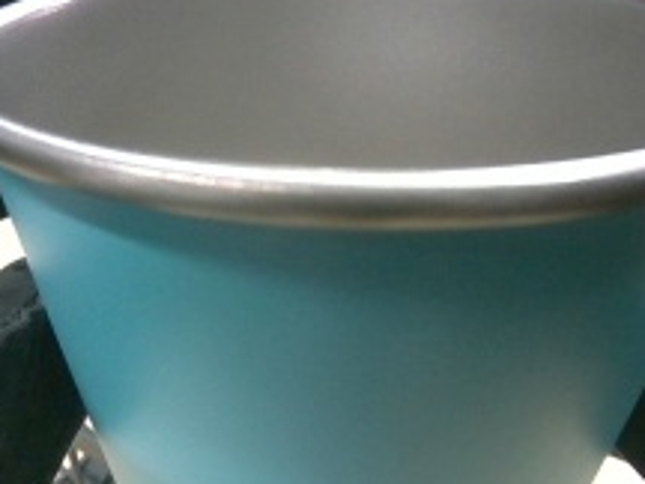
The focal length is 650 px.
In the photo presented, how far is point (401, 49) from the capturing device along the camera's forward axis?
11.8 cm

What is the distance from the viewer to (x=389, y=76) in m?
0.121

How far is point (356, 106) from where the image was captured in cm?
12.5

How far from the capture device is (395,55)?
0.119 m

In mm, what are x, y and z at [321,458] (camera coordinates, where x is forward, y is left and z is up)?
(56, 0, -19)

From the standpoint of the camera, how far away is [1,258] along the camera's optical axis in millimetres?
480

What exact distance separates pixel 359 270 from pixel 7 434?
0.049m

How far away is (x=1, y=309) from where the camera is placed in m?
0.074

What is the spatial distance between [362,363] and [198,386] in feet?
0.048

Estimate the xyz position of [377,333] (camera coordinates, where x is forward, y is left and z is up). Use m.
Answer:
(0.047, -0.004, -0.006)

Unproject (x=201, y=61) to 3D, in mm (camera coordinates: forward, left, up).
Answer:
(111, 21, 31)

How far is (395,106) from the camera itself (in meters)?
0.122

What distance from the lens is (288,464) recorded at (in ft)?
0.188

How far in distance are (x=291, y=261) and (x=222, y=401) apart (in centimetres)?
1.8

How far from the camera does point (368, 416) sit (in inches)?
2.07
